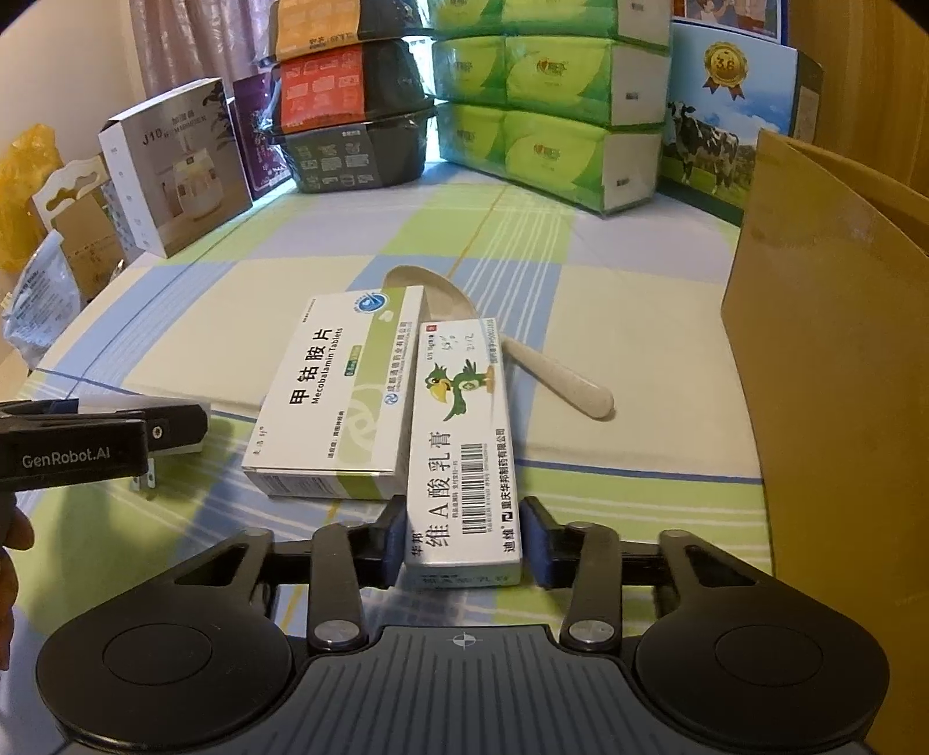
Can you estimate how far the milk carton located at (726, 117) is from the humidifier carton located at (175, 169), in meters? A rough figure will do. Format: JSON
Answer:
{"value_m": 0.56}
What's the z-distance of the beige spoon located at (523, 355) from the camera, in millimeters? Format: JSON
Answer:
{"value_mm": 222}
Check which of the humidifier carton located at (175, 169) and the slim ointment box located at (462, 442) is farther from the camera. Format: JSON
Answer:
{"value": "humidifier carton"}
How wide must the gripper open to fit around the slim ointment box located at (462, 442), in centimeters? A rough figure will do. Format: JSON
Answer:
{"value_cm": 4}
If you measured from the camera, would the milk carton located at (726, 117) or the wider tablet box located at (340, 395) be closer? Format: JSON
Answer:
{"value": "wider tablet box"}
